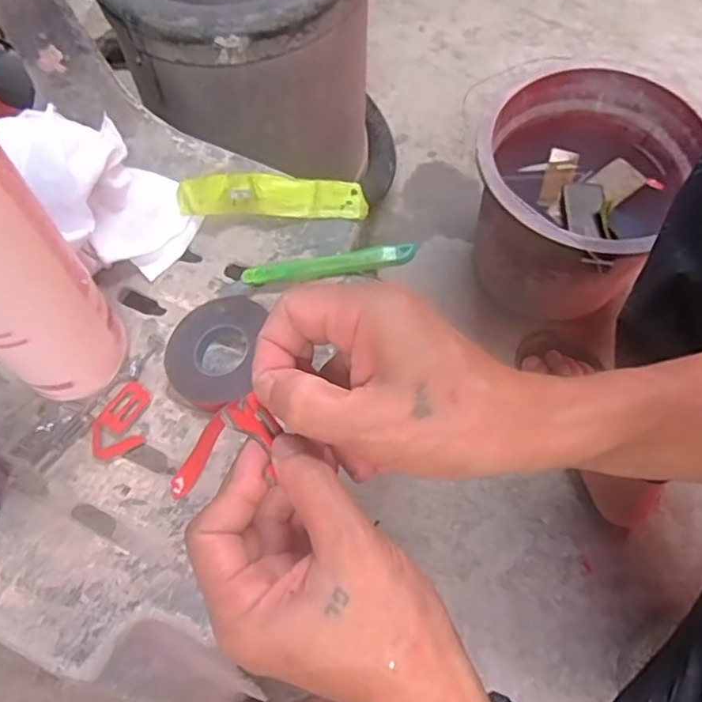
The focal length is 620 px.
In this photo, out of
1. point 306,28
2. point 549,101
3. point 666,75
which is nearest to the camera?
point 306,28

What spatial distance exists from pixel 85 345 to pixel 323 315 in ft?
0.725

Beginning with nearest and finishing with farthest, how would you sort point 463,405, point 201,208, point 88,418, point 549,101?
point 463,405
point 88,418
point 201,208
point 549,101

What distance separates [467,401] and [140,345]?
297 millimetres

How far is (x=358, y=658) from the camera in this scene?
21.6cm

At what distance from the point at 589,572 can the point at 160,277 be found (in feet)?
1.966

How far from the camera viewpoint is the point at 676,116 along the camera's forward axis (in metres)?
0.789

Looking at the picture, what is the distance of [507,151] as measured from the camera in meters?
0.843

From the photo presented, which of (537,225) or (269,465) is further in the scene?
(537,225)

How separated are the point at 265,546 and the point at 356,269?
237 mm

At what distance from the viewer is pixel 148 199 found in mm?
481

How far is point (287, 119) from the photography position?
2.366 ft

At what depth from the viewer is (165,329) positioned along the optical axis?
461 millimetres

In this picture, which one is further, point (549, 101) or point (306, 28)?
point (549, 101)

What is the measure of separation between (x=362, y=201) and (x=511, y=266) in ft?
1.262

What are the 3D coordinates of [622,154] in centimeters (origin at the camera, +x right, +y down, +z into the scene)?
(35.0, -25.0, 85.1)

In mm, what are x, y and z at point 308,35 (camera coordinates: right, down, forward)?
(-43, -301, 627)

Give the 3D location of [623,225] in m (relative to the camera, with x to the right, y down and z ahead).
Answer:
(0.327, -0.148, 0.786)

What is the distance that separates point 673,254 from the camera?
0.531m

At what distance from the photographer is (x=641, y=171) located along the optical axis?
83.6 centimetres

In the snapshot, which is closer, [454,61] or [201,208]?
[201,208]

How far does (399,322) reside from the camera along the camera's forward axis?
0.244 m

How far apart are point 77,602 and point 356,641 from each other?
213 mm
